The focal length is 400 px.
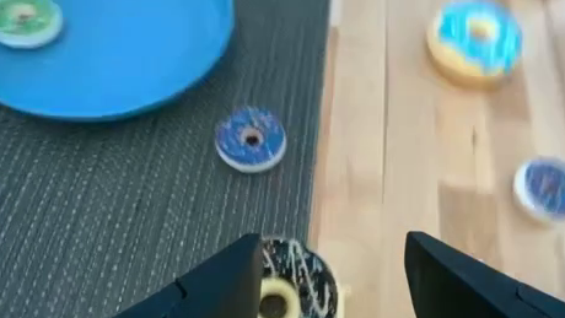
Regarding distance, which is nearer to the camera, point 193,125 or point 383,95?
point 193,125

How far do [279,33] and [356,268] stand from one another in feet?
0.700

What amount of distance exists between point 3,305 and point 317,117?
9.42 inches

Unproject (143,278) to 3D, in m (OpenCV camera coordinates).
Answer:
(-0.086, 0.073, 0.244)

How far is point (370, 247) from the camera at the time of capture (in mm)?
271

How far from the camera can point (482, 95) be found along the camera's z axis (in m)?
0.350

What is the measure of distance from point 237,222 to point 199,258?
3.4cm

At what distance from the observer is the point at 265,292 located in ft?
0.734

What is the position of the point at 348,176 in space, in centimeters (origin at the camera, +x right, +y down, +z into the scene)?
(4.9, 1.3, 29.6)

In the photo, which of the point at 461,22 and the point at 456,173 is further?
the point at 461,22

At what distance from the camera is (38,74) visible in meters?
0.300

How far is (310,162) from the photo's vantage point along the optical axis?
0.975ft

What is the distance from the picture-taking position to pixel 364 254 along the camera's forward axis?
0.267m

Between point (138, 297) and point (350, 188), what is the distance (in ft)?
0.523

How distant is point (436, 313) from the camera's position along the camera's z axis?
83 millimetres

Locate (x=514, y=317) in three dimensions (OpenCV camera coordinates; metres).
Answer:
(0.036, 0.025, 0.059)

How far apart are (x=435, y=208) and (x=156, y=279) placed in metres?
0.201

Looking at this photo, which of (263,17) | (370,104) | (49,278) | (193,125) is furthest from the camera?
(263,17)

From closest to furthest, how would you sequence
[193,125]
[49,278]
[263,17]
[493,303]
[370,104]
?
1. [493,303]
2. [49,278]
3. [193,125]
4. [370,104]
5. [263,17]

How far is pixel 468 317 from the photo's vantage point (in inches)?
2.78

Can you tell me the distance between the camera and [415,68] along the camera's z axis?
1.171 feet

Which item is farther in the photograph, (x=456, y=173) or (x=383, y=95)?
(x=383, y=95)

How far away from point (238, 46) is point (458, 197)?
8.56 inches
